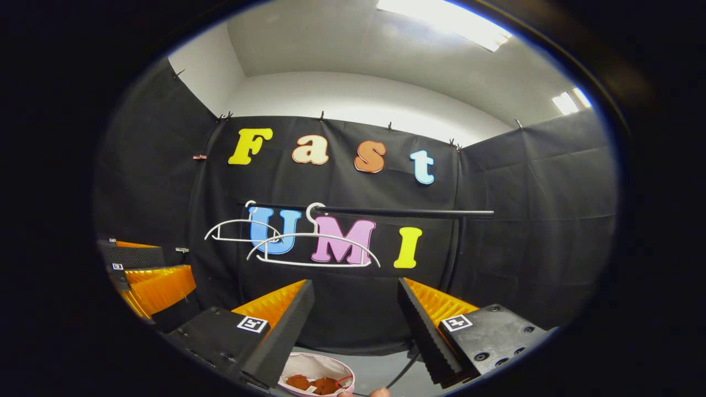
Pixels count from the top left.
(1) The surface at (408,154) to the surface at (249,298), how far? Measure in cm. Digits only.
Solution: 149.4
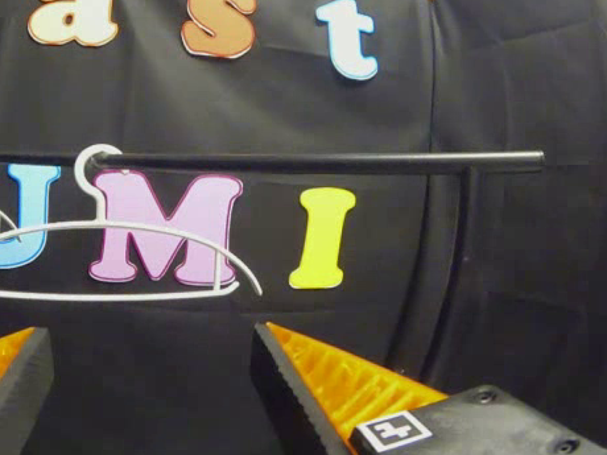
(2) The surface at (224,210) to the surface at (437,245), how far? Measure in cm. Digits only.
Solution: 60.9
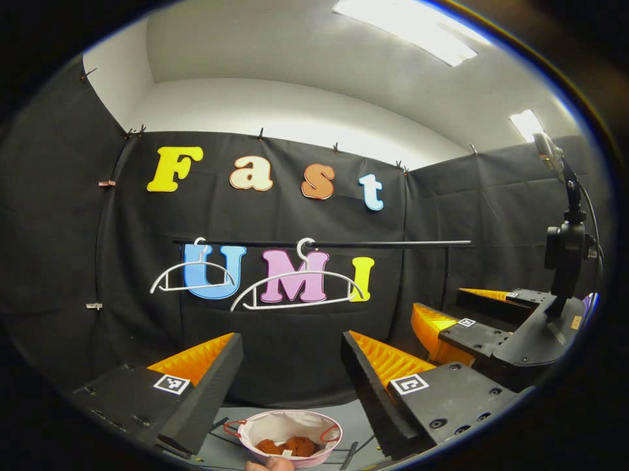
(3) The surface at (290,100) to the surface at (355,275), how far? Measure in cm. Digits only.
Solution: 169.1
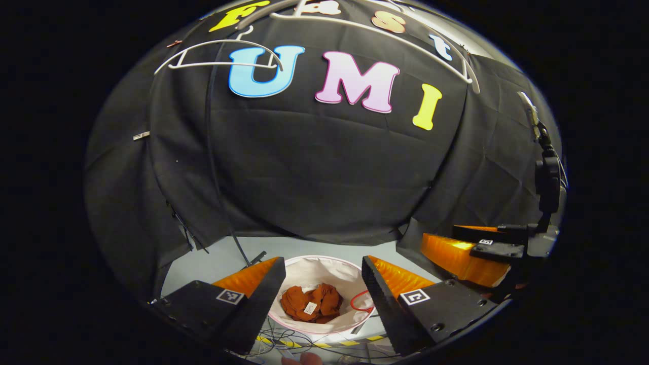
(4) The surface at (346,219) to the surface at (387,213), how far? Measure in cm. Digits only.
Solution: 28.6
